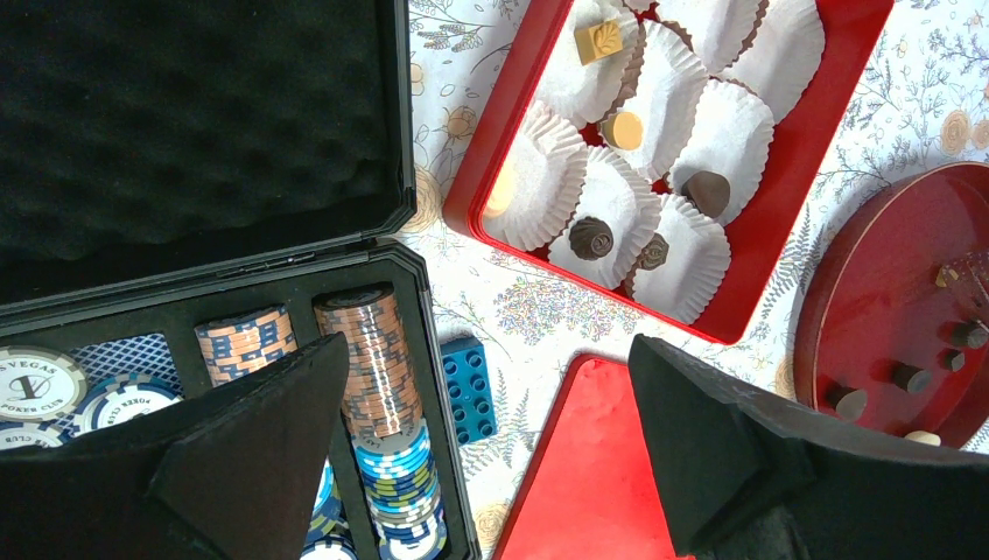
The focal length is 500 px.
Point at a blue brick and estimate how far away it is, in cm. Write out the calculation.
Pixel: (464, 361)
Edge pixels: (460, 338), (479, 439)
Size in the image = √((479 - 460)² + (439 - 338)²) = 103 px
Real size ≈ 6.6 cm
Depth = focal length · real size / size in the image = 500 · 6.6 / 103 = 32.0 cm
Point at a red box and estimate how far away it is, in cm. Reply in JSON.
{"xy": [812, 113], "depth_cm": 33.5}
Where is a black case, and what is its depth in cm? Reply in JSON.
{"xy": [208, 177], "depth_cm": 20.6}
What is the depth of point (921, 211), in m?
0.45
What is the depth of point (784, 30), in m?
0.35
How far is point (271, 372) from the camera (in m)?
0.11
